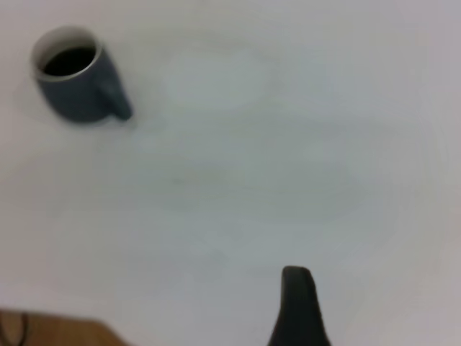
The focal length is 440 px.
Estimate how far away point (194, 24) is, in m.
0.629
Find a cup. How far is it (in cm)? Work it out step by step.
Position in the image: (78, 89)
Edge pixels: (41, 94), (114, 65)
Size in pixels = sqrt((114 - 41)^2 + (94 - 65)^2) = 79 px
Physical size ≈ 8.9 cm
Distance from the camera = focal length * physical size / size in pixels = 440 * 8.9 / 79 = 49.6 cm
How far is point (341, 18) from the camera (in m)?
0.635
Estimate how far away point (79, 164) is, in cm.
53.2
